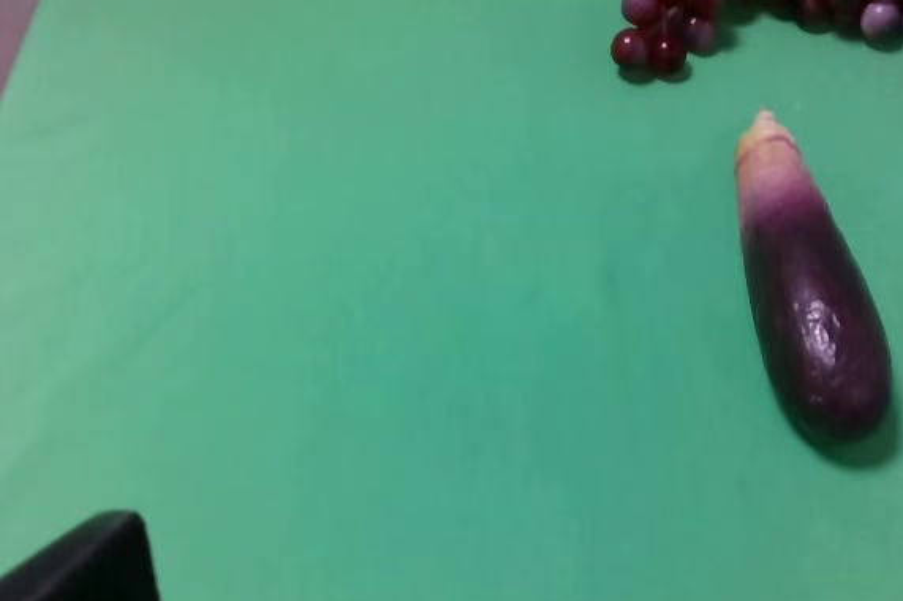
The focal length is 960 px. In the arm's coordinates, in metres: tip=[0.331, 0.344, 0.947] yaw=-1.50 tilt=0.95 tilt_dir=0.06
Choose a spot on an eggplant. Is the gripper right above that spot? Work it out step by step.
Eggplant: at (812, 293)
Spot straight below the gripper: below the picture
Offset right in the picture ≈ 0.110 m
Offset up in the picture ≈ 0.158 m
Picture right, in the arm's axes = (cos(yaw), sin(yaw)) = (cos(-1.50), sin(-1.50)) = (0.071, -0.997)
Picture up, in the arm's axes = (-sin(yaw), cos(yaw)) = (0.997, 0.071)
Move = offset right × picture right + offset up × picture up = 0.110 × (0.071, -0.997) + 0.158 × (0.997, 0.071) = (0.165, -0.098) m
Target = tip + move = (0.331, 0.344) + (0.165, -0.098) = (0.496, 0.246) m
Length of the move = √(0.165² + (-0.098)²) = 0.192 m
Lined up (within 0.02 m)? 0.192 ≥ 0.02, so no
